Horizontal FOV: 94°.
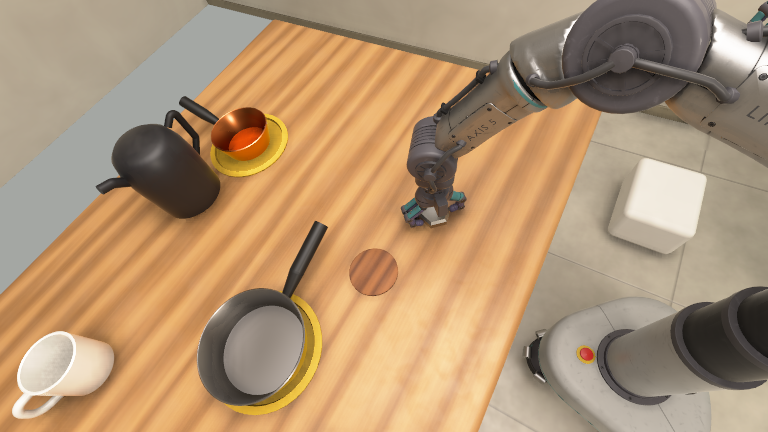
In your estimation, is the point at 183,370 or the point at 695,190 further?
the point at 695,190

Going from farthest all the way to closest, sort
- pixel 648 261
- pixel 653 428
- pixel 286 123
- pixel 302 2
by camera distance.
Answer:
pixel 302 2 → pixel 648 261 → pixel 653 428 → pixel 286 123

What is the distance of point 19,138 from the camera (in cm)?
198.3

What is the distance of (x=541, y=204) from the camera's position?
577 mm

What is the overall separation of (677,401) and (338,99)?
110.6 cm

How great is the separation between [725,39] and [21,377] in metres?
0.807

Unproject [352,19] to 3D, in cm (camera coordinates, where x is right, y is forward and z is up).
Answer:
(-18.0, 207.2, 112.3)

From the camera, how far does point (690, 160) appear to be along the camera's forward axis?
151.3 centimetres

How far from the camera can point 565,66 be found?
0.271 metres

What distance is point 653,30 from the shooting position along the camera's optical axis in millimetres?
228

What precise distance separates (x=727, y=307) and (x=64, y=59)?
115.19 inches

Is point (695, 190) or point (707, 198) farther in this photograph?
point (707, 198)

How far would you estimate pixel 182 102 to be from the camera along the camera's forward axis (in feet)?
2.303

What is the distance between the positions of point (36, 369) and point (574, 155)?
870mm

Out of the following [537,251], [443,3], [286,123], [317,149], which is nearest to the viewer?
[537,251]

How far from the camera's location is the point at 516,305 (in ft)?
1.666

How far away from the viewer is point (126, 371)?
0.538 m

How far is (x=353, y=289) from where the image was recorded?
0.551 metres

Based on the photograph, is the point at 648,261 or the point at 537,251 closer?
the point at 537,251

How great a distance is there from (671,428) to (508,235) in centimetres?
78.3

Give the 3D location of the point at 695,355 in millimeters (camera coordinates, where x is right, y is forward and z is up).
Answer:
(559, 651, -250)

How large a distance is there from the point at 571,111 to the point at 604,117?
1254 mm

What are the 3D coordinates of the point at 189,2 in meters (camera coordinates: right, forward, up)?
(-1.340, 2.498, 1.470)
